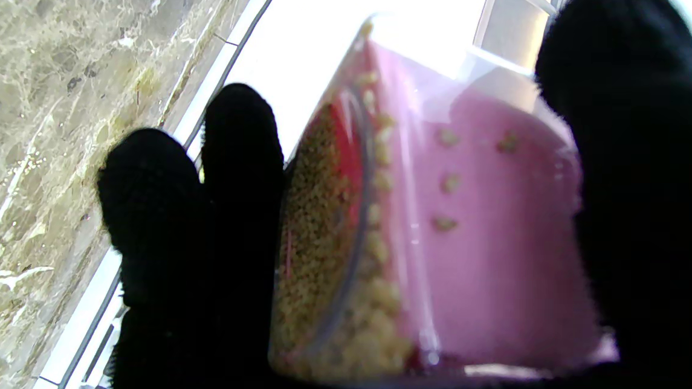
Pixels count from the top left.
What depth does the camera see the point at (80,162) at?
279 mm
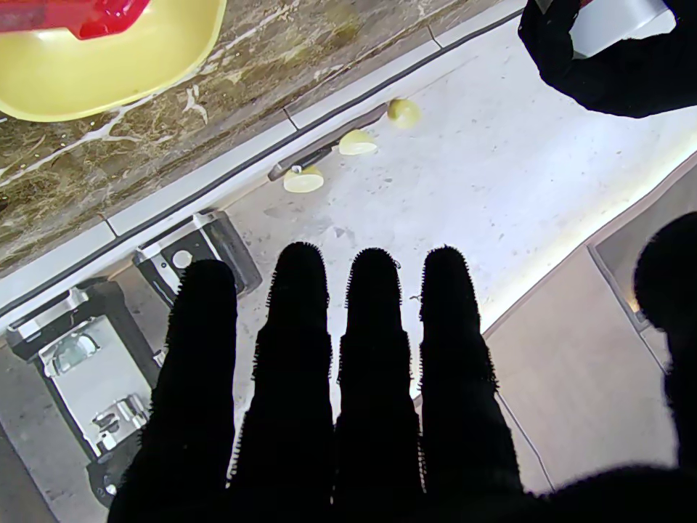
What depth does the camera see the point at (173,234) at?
479 mm
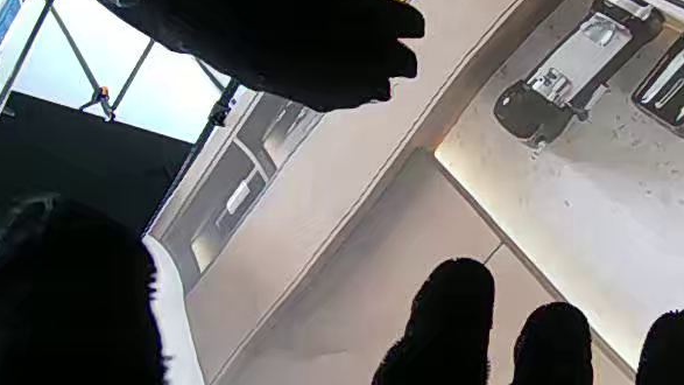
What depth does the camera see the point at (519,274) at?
653 mm
